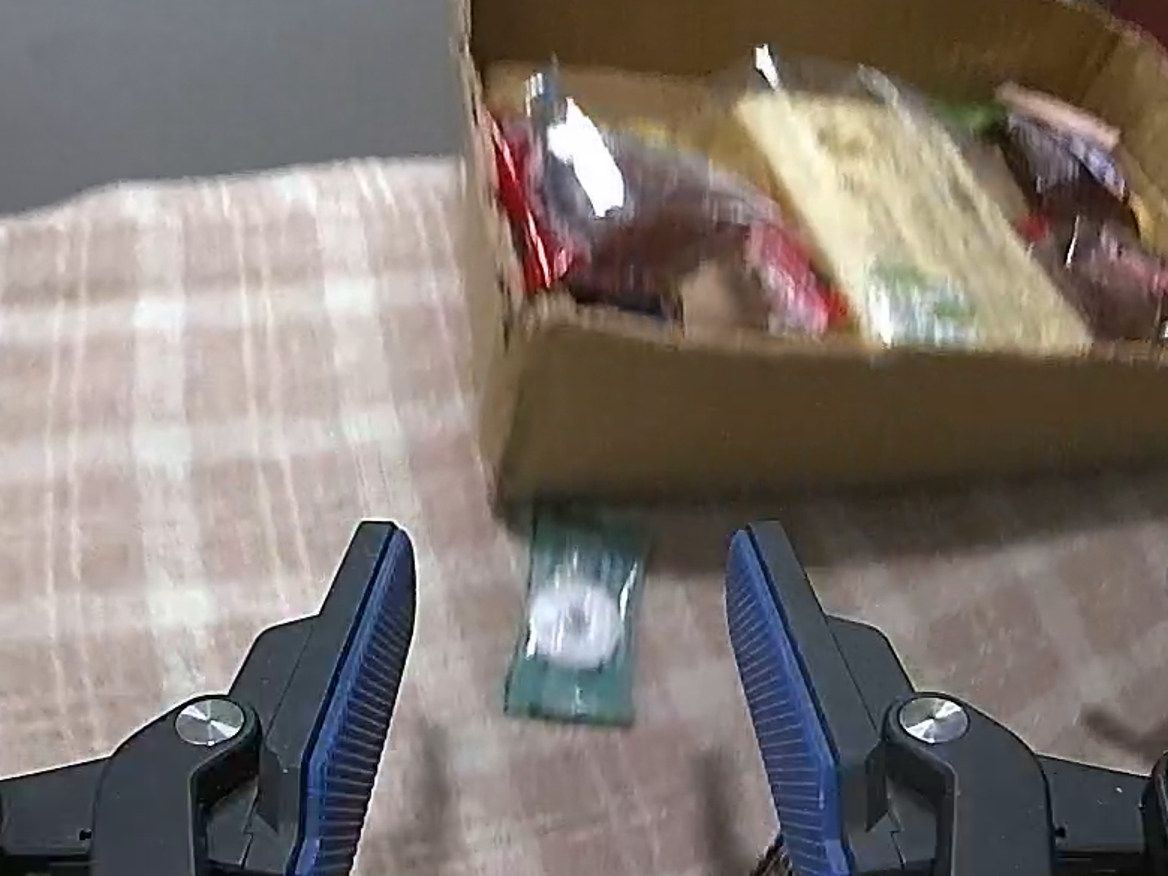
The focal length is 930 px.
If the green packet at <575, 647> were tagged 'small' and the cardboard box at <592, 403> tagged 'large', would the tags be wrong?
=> No.
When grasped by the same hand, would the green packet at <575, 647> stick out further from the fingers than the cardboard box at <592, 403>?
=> No.
